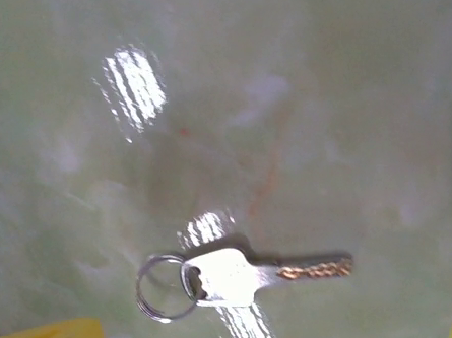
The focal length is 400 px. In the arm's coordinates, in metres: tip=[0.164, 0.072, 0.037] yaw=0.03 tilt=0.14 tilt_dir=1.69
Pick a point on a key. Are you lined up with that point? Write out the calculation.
Key: at (219, 278)
Going straight down, the gripper lands at: (276, 251)
Error right in the picture: about -0.018 m
Error up in the picture: about -0.010 m
Picture right, in the arm's axes = (cos(yaw), sin(yaw)) = (cos(0.03), sin(0.03)) = (1.000, 0.030)
Picture up, in the arm's axes = (-sin(yaw), cos(yaw)) = (-0.030, 1.000)
Move = error right * picture right + error up * picture up = -0.018 * (1.000, 0.030) + (-0.010) * (-0.030, 1.000) = (-0.018, -0.011) m
Target = tip + move = (0.164, 0.072) + (-0.018, -0.011) = (0.146, 0.061) m
Length of the move = sqrt((-0.018)^2 + (-0.011)^2) = 0.021 m
Lined up (within 0.02 m)? 0.021 >= 0.02, so no
